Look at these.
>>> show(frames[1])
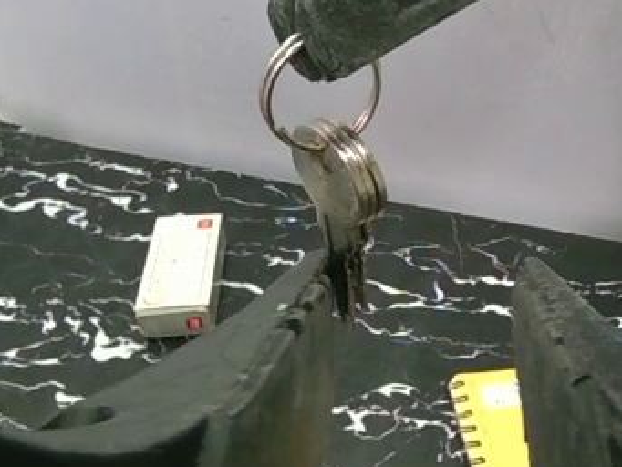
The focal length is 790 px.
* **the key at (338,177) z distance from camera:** 0.127 meters
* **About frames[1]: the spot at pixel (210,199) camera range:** 0.779 meters
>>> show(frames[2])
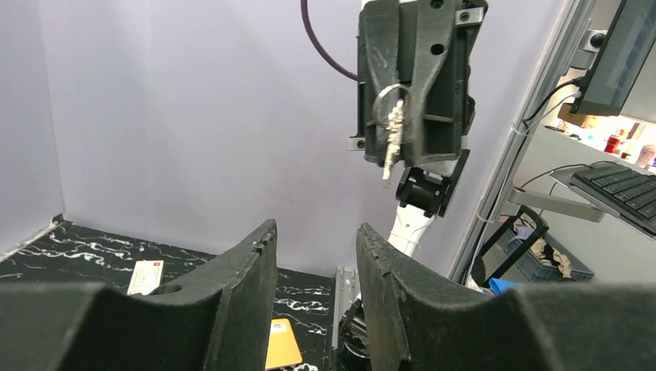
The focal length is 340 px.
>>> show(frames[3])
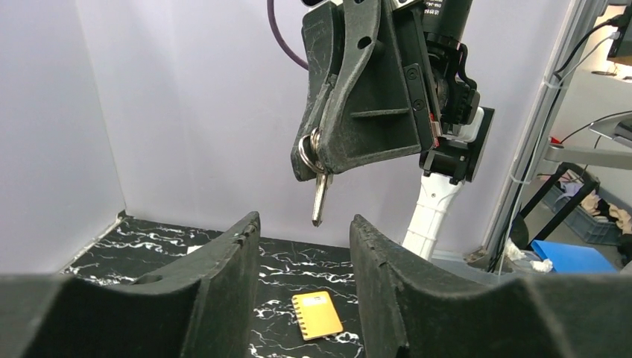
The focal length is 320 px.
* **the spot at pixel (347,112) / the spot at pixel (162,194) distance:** 0.897 meters
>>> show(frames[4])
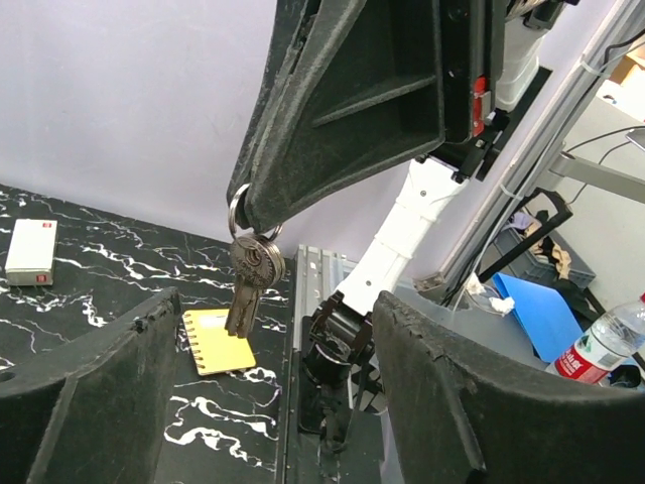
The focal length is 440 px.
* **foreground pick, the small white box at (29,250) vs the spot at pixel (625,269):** the small white box at (29,250)
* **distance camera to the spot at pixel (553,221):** 1.254 meters
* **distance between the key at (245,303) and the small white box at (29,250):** 0.577 meters
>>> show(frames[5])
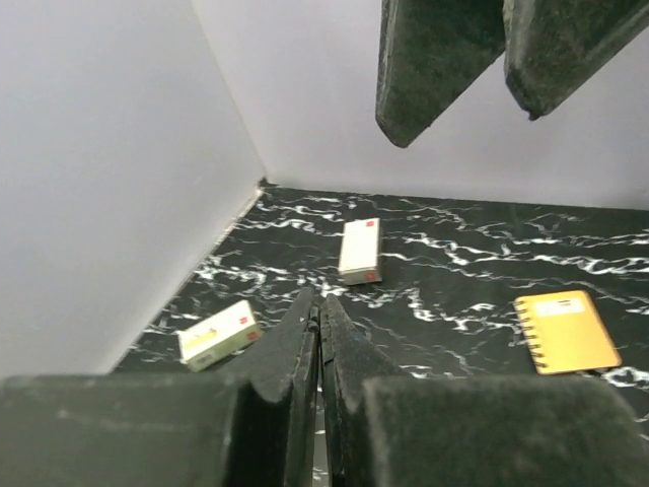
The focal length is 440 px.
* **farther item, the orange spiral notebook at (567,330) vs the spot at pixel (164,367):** the spot at pixel (164,367)
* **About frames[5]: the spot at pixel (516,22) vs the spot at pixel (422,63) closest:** the spot at pixel (516,22)
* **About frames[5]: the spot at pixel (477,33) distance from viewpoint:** 0.133 meters
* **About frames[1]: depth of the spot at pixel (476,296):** 0.652 meters
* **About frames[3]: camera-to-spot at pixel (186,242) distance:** 0.863 meters
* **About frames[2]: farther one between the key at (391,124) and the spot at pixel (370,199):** the spot at pixel (370,199)
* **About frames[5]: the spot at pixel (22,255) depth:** 0.593 meters
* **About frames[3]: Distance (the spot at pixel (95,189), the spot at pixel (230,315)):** 0.950 meters
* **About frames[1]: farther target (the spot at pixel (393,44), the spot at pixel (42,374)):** the spot at pixel (42,374)
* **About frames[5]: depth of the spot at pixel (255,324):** 0.628 meters
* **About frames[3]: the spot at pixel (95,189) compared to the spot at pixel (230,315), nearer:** the spot at pixel (230,315)
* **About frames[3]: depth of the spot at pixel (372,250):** 0.100 meters
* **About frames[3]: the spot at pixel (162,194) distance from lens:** 0.928 meters
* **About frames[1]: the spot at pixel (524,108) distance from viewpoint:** 0.679 meters
